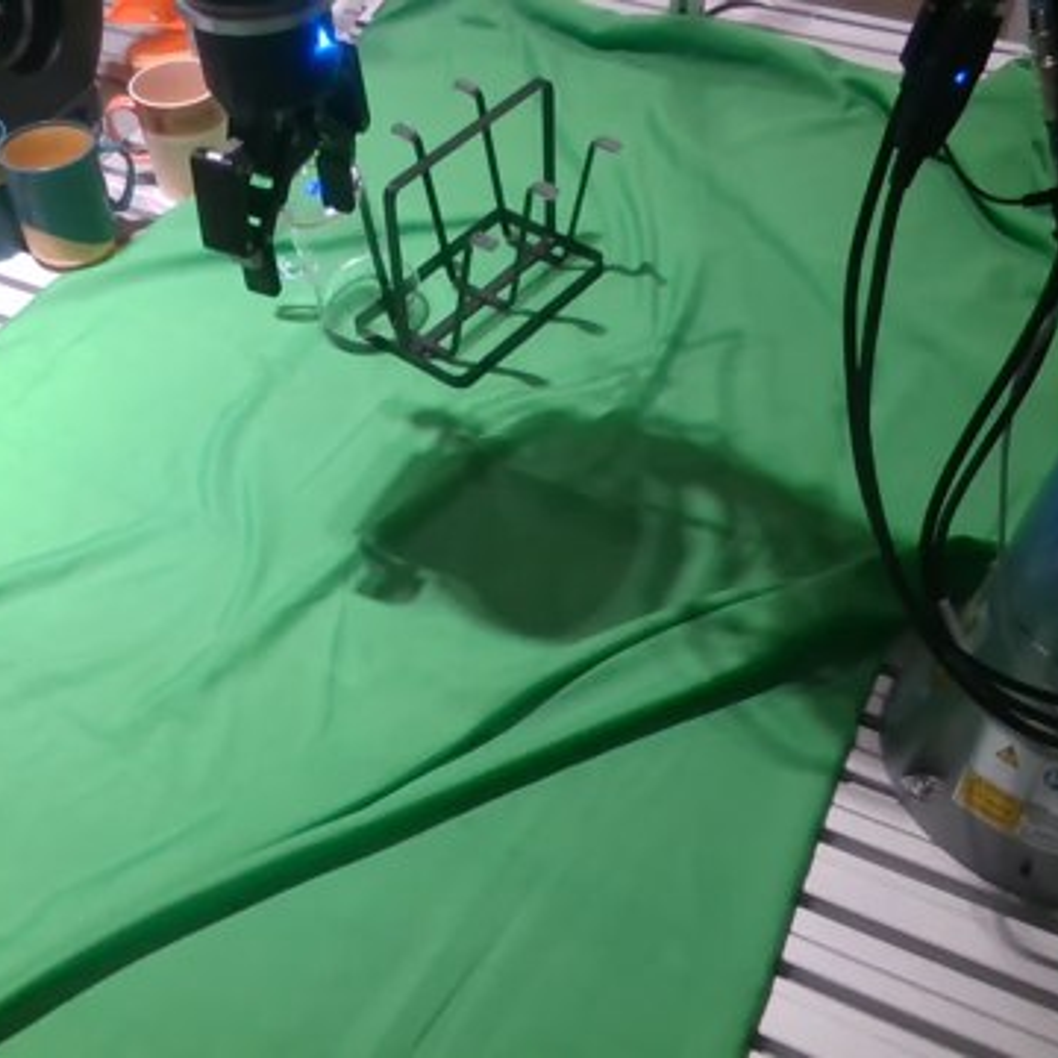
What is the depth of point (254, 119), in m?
0.735
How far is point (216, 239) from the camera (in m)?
0.762
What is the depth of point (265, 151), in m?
0.751
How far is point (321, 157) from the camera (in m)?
0.841
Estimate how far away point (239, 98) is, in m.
0.726
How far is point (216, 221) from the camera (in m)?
0.761
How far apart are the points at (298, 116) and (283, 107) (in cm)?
4.2
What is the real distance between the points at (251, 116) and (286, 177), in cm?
4.5
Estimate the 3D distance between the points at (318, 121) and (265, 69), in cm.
6.8
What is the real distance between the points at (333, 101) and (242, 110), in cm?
11.7
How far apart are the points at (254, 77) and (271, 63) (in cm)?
1.3
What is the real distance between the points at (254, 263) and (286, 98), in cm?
10.1
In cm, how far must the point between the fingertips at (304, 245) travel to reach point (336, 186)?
4.5
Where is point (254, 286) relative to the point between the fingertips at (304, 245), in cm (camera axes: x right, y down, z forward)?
-2.4, 3.3, -4.0
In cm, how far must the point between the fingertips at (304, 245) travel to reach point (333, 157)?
5.7
